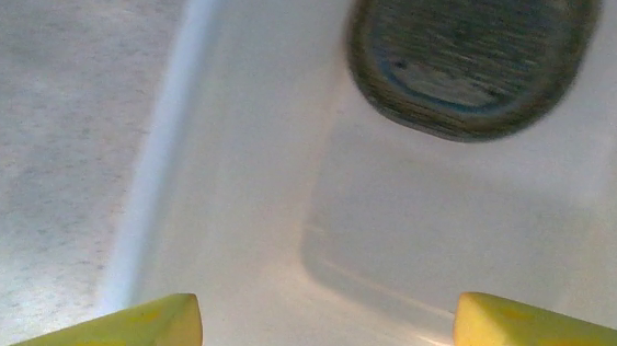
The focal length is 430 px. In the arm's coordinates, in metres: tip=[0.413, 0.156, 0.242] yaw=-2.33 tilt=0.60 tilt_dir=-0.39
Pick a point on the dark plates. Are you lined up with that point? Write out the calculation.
Dark plates: pixel (475, 20)
Going straight down, the gripper lands at: (400, 232)
Offset right in the picture ≈ 0.055 m
Offset up in the picture ≈ 0.143 m
Picture right, in the arm's axes = (cos(yaw), sin(yaw)) = (cos(-2.33), sin(-2.33)) = (-0.688, -0.725)
Picture up, in the arm's axes = (-sin(yaw), cos(yaw)) = (0.725, -0.688)
Move = offset right × picture right + offset up × picture up = 0.055 × (-0.688, -0.725) + 0.143 × (0.725, -0.688) = (0.066, -0.138) m
New position = tip + move = (0.413, 0.156) + (0.066, -0.138) = (0.479, 0.018) m
Distance to move = √(0.066² + (-0.138)²) = 0.153 m
Lined up (within 0.02 m)? 0.153 ≥ 0.02, so no
